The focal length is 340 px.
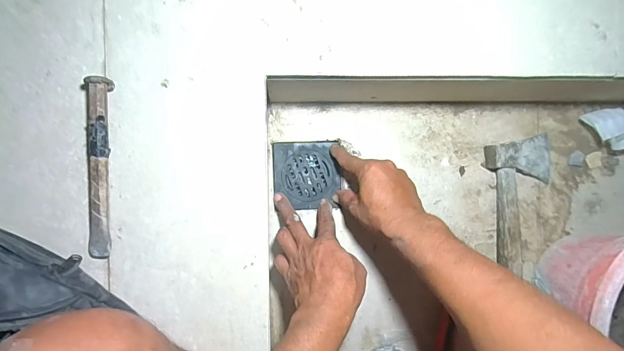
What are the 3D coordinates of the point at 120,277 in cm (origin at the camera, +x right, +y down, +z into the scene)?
(-20.9, 11.2, 37.4)

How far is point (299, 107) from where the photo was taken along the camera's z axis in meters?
0.510

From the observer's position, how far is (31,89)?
0.367m

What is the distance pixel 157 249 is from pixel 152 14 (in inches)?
10.16

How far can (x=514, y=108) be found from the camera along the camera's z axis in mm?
540

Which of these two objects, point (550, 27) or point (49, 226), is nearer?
point (49, 226)

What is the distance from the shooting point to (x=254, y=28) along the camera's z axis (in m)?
0.384

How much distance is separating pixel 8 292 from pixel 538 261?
669 millimetres

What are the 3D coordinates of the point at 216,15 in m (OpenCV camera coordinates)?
(-0.107, -0.179, 0.383)

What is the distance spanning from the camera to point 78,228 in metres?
0.367

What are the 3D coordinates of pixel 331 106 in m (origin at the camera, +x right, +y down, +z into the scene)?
(0.029, -0.104, 0.514)

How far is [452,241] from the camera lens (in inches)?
14.16

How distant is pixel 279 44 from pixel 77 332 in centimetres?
33.1

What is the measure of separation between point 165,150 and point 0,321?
20.3 centimetres

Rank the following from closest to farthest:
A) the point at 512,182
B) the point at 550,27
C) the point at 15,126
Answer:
the point at 15,126 < the point at 550,27 < the point at 512,182

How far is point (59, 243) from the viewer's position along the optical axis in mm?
366

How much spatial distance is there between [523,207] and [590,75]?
0.703 feet

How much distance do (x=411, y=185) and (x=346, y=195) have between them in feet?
0.293

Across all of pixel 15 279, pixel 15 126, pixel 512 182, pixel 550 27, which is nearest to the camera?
pixel 15 279

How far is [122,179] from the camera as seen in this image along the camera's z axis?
1.222ft

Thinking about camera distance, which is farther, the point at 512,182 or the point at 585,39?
the point at 512,182

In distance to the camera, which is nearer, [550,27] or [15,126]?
[15,126]

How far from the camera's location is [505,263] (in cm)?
51.7
